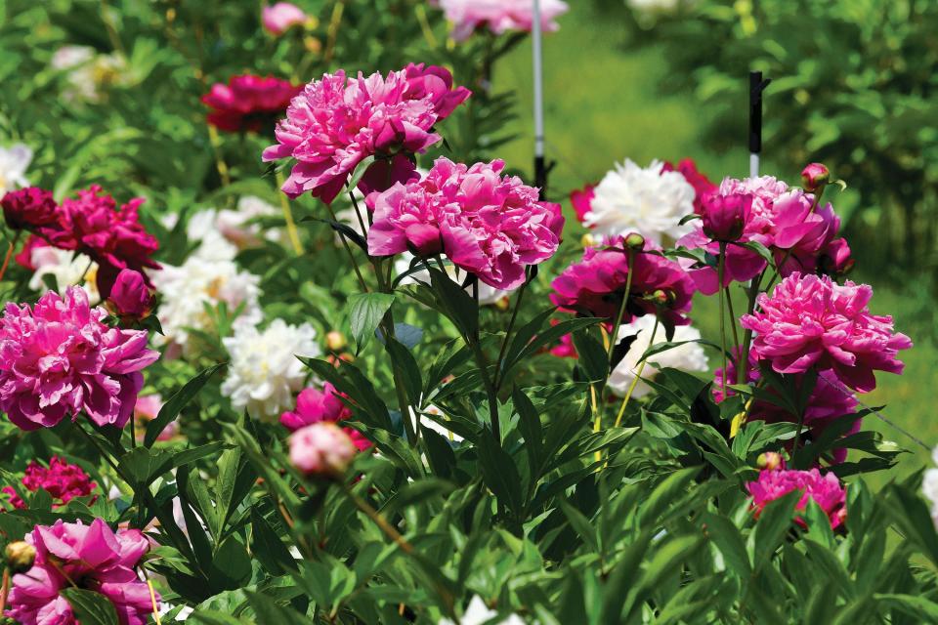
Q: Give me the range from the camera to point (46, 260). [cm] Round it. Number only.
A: 193
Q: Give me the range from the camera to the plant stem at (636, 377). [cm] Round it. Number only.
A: 146
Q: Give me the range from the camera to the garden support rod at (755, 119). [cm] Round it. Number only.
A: 154
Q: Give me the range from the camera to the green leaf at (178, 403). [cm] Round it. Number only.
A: 135
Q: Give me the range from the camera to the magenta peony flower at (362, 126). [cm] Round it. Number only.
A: 129
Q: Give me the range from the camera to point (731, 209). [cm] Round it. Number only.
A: 136
